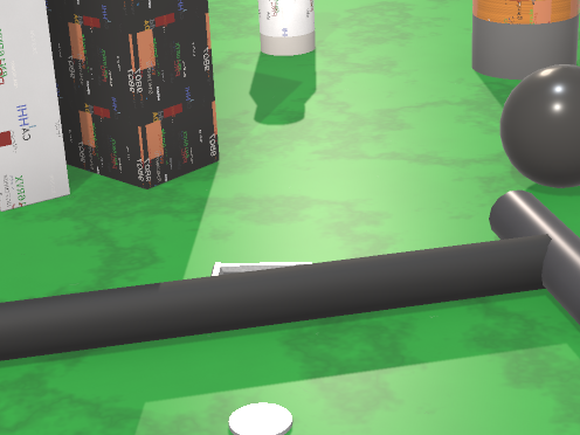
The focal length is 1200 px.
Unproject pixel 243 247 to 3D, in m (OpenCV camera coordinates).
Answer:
(-0.023, 0.015, 0.607)

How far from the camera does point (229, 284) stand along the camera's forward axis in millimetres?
512

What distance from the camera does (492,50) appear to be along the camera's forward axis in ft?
2.820

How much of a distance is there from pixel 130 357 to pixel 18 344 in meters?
0.047

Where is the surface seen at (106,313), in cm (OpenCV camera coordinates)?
(-7.7, 4.0, 50.0)

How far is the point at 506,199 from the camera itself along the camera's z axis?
585 mm

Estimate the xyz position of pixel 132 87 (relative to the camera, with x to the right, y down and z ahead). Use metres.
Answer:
(-0.087, -0.072, 0.667)

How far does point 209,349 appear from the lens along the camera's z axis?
510mm

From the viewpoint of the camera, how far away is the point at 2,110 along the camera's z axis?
25.56 inches

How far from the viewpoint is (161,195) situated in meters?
0.679

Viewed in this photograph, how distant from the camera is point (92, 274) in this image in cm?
58.6

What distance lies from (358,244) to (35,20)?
21.2cm

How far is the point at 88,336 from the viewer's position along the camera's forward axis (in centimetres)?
50.0

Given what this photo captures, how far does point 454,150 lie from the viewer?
727 mm
